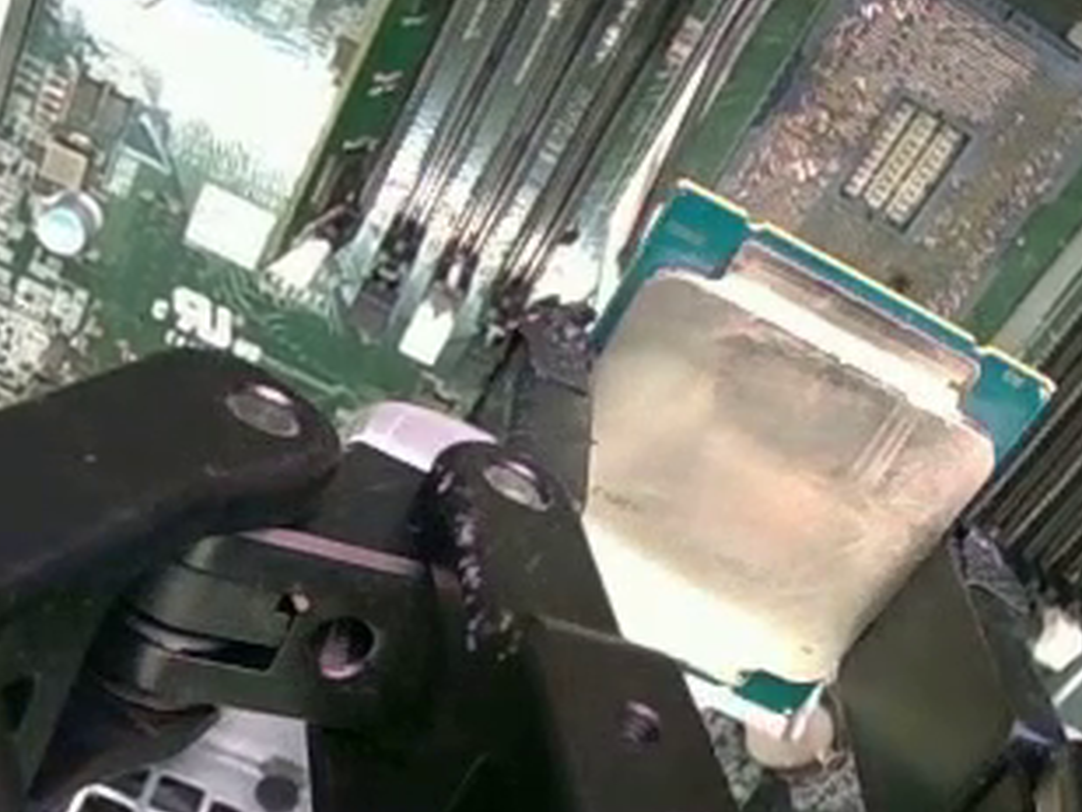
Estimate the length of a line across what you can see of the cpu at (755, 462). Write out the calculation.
Actual span ≈ 4.2 cm
Endpoints: (592, 368), (923, 559)
Span in the image = sqrt((923 - 592)^2 + (559 - 368)^2) = 382 px
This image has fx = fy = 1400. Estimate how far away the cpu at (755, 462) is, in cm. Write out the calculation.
Depth = focal length * actual span / span in the image = 1400 * 4.2 / 382 = 15.4 cm
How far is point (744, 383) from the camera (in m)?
0.140
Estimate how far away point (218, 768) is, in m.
0.333
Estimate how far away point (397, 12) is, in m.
0.195
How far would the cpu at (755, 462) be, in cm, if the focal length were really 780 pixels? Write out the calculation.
Depth = focal length * actual span / span in the image = 780 * 4.2 / 382 = 8.6 cm
